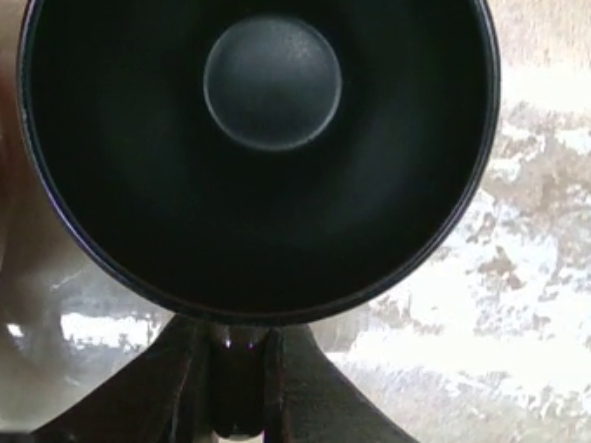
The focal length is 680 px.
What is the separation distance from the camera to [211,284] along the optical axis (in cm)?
10.6

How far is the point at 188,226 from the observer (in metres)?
0.119

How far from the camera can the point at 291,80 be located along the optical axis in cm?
14.1

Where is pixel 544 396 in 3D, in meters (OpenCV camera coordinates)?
(0.070, 0.049, 0.193)

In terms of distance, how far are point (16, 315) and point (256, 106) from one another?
94 mm

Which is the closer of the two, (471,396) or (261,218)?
(261,218)

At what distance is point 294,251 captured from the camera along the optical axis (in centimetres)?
11.9

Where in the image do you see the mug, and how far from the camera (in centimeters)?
[261, 80], 14.2 centimeters

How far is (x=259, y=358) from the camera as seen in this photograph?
113 mm

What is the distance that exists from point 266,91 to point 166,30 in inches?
1.02

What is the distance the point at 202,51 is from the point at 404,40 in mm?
43

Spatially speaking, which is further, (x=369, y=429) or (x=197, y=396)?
(x=197, y=396)

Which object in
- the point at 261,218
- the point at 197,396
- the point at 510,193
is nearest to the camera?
the point at 197,396

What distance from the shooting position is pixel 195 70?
0.454 feet

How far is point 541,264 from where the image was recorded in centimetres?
18.7

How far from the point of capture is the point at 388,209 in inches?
4.49

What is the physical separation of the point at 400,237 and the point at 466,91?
24 millimetres

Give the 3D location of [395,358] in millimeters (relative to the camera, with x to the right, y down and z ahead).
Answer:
(28, 38, 190)
